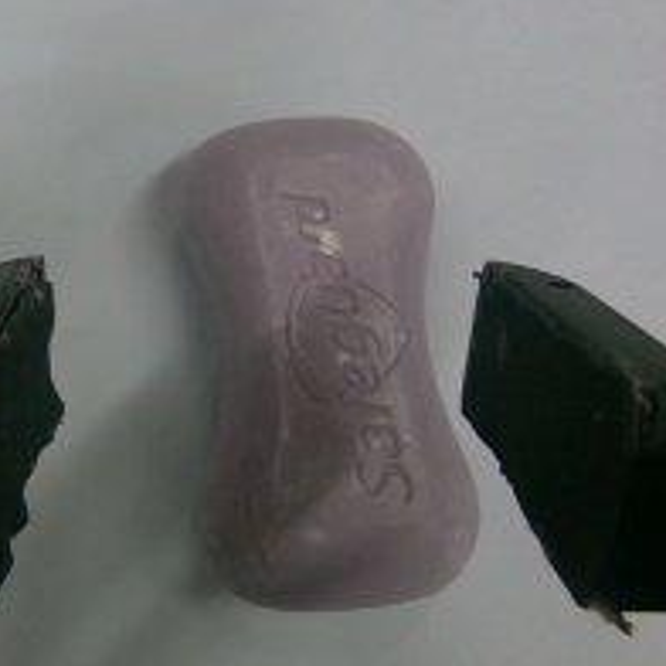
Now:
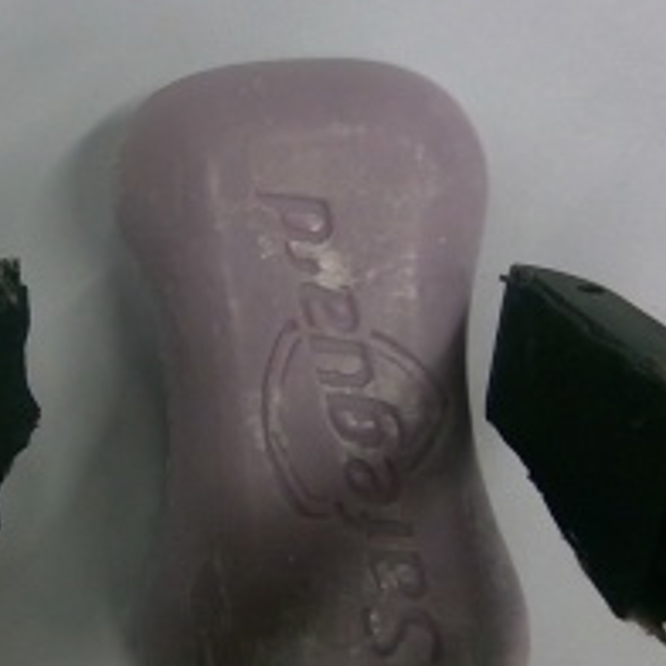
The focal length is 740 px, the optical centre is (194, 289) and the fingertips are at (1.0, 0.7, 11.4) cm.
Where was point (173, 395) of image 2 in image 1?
[224, 332]
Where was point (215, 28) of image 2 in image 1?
[245, 99]
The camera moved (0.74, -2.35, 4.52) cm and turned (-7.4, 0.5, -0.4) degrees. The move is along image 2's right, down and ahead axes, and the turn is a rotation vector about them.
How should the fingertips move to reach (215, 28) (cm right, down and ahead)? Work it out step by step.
Match in image 1: (245, 99)
Lens distortion: small
Without the rotation = (245, 99) rotated by (7.4, -0.5, 0.4) degrees = (242, -6)
Parallax in y = -6 - 28 = -34 px
Pixels from centre = -6 - 289 = -295 px
Depth = (focal length * move down - pixels from centre * move ahead) / parallax = (740 * (-2.35) - (-295) * 4.52) / (-34) = (-1739 - (-1333.4)) / (-34) = -405.6 / (-34) = 11.9 cm
Right of the camera = (x - centre x) * depth / focal length = (215 - 194) * 11.9 / 740 = 0.3 cm
Down from the camera = (y - centre y) * depth / focal length = (28 - 289) * 11.9 / 740 = -4.2 cm
From the fingertips = (right, down, depth) - fingertips = (0.3, -4.2, 11.9) - (1.0, 0.7, 11.4) = (-0.7, -4.9, 0.5) cm
Between the fingers? no
